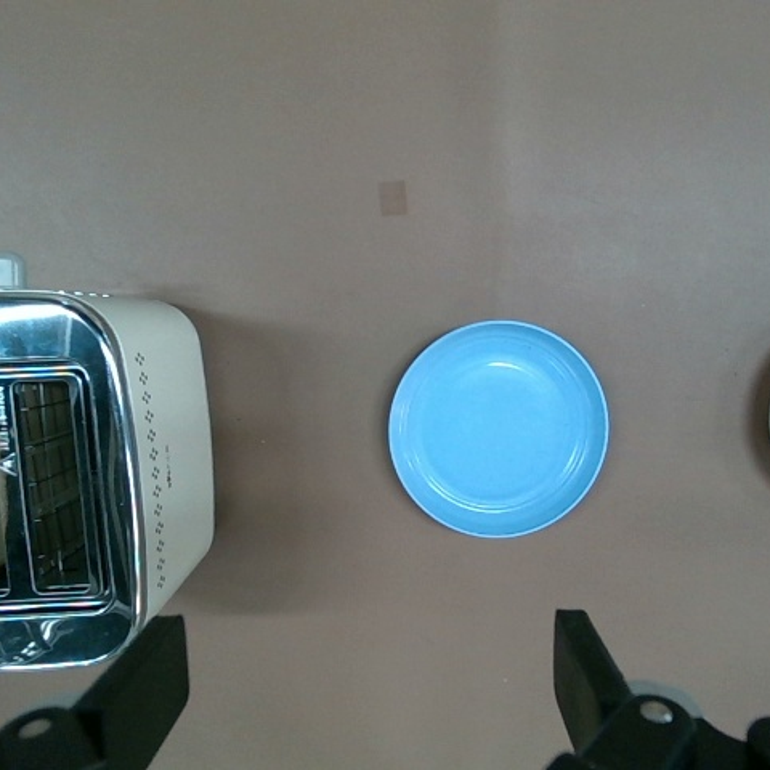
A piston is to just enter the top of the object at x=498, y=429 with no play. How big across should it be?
About 18.4 cm.

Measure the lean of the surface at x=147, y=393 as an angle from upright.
About 2°.

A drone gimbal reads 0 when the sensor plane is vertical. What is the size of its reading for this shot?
About 84°.

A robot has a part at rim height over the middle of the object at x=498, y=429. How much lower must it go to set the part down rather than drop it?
About 1.3 cm.

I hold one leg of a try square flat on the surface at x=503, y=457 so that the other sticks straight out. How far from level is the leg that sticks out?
About 88°.

